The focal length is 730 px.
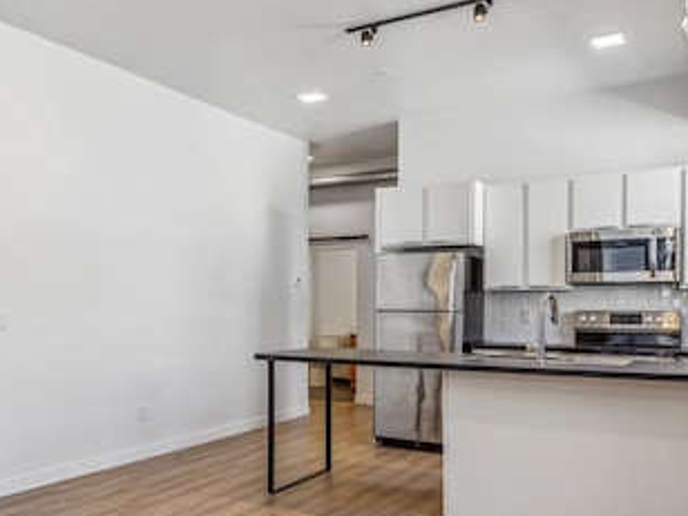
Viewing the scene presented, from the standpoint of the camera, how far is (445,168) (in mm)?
6615

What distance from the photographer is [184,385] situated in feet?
19.1

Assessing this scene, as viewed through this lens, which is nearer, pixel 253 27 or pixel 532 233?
pixel 253 27

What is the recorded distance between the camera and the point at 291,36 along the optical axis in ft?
15.6

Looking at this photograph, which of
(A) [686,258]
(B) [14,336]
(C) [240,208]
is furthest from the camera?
(C) [240,208]

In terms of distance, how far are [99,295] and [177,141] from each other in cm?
156

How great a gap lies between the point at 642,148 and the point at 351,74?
2285 millimetres

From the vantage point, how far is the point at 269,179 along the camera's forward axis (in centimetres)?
714

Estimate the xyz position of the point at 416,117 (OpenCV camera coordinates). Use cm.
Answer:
(61, -124, 676)

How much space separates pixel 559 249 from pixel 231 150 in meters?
2.90

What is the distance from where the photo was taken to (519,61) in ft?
17.6

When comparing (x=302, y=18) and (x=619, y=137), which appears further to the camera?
(x=619, y=137)

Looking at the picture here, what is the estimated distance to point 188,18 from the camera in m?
4.39

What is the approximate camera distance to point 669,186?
5.58m

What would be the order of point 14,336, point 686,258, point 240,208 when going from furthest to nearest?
point 240,208 → point 686,258 → point 14,336

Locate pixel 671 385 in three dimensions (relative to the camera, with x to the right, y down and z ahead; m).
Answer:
(1.51, 0.61, 3.63)

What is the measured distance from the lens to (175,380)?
18.7 ft

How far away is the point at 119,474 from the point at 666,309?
422 cm

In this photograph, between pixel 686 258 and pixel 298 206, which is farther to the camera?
pixel 298 206

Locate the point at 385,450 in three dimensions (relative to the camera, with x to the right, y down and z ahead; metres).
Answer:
(0.32, 1.60, 6.03)

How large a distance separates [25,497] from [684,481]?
3582 mm

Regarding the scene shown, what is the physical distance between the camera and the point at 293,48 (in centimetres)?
495

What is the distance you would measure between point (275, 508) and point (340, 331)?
18.2ft
